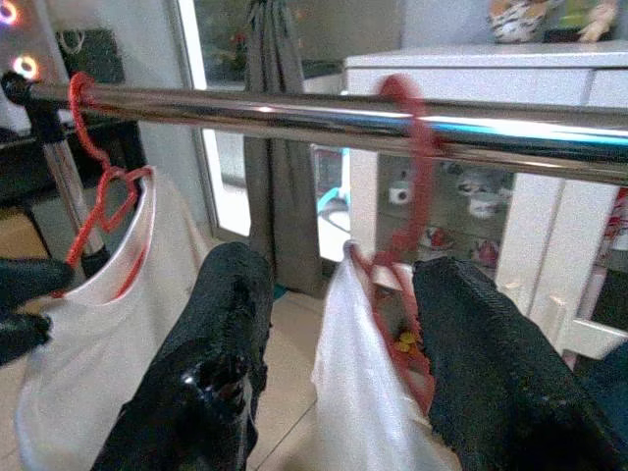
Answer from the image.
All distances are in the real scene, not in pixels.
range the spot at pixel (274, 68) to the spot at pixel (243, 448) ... 124.4 cm.
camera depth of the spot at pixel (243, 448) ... 6.6 cm.
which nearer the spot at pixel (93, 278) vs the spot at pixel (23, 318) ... The spot at pixel (23, 318).
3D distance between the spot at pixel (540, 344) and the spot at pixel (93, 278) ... 40.5 cm.
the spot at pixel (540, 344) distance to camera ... 6.5 cm.
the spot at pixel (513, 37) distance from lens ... 89.3 cm.
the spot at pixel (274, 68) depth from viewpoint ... 118.9 cm.
